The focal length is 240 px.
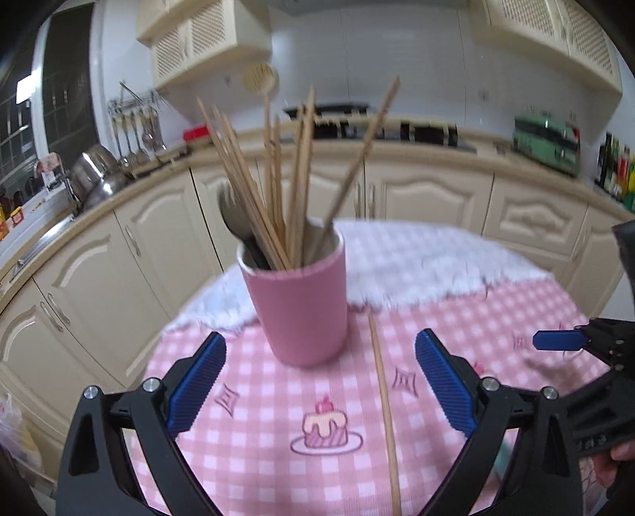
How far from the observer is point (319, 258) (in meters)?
0.212

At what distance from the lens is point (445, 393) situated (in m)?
0.078

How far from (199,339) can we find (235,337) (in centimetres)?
4.5

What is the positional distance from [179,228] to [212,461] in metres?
1.094

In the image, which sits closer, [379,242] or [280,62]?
[379,242]

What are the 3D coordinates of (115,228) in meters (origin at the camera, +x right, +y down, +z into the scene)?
(-0.787, -0.145, 0.687)

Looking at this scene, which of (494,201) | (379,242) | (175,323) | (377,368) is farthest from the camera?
(494,201)

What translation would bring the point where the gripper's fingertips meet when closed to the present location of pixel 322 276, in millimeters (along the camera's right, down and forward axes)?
(2, -28, 29)

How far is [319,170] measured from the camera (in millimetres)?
776

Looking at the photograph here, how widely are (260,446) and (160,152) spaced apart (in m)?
1.664

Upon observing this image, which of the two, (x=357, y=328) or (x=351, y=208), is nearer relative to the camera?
(x=357, y=328)

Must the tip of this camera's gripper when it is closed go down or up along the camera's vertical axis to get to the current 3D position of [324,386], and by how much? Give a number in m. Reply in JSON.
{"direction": "down", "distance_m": 0.071}

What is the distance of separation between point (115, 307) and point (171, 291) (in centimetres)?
31.9

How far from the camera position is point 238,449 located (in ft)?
0.487

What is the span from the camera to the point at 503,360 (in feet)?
0.596

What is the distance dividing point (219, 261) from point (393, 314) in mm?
1245

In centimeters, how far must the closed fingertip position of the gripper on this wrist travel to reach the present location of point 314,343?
7.1

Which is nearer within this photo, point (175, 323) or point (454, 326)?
point (454, 326)

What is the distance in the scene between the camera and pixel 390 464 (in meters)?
0.132

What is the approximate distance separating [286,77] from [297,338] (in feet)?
4.726

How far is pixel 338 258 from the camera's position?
166mm

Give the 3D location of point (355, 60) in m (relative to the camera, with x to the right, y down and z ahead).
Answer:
(0.181, -1.042, 0.904)

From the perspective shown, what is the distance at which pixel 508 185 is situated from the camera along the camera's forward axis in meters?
0.541

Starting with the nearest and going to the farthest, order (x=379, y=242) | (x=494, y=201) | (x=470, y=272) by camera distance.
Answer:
(x=470, y=272)
(x=379, y=242)
(x=494, y=201)

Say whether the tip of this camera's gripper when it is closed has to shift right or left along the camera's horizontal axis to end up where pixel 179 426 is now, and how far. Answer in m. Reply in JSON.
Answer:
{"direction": "left", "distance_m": 0.047}

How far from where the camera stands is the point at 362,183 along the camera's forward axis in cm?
74.5

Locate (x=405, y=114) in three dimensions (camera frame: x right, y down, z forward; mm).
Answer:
(430, -759, 1004)
